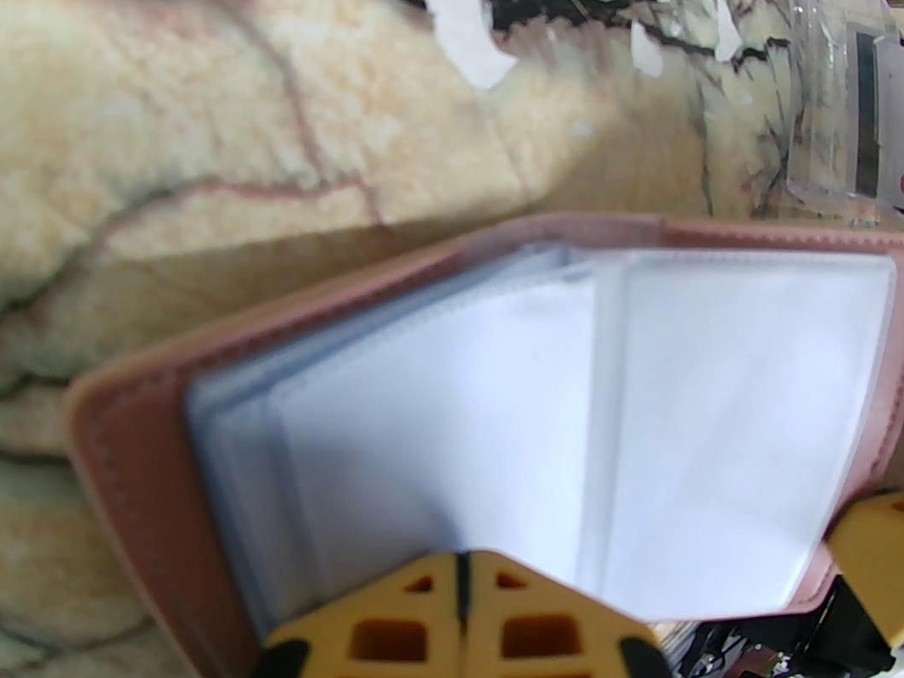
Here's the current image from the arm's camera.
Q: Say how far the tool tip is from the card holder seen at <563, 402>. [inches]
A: 1.4 inches
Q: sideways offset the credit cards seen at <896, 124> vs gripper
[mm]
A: right by 224 millimetres
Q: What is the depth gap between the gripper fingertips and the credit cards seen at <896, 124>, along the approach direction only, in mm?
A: 145 millimetres
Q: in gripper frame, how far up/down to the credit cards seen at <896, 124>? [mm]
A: up by 65 millimetres
